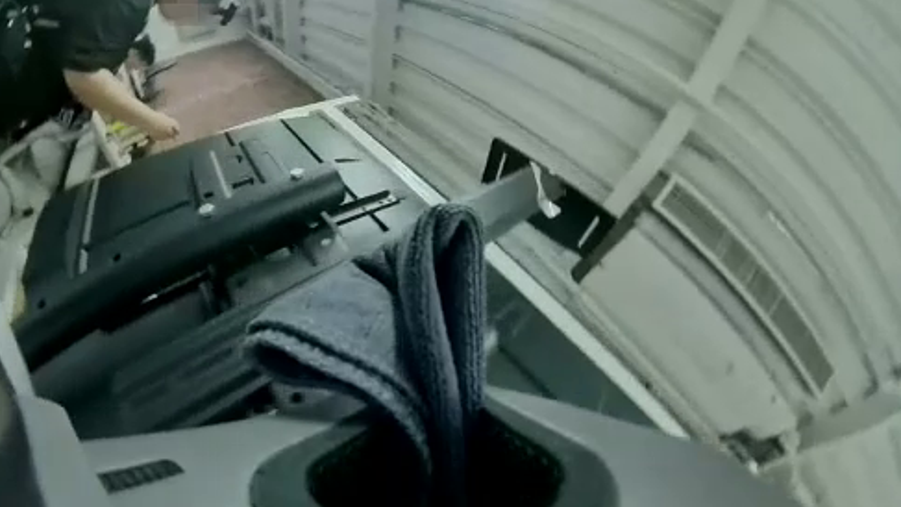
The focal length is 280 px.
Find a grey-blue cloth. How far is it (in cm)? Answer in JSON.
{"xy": [387, 330], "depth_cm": 9.1}
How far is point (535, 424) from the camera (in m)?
0.069
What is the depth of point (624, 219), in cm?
117.0
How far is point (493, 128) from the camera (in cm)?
174.1
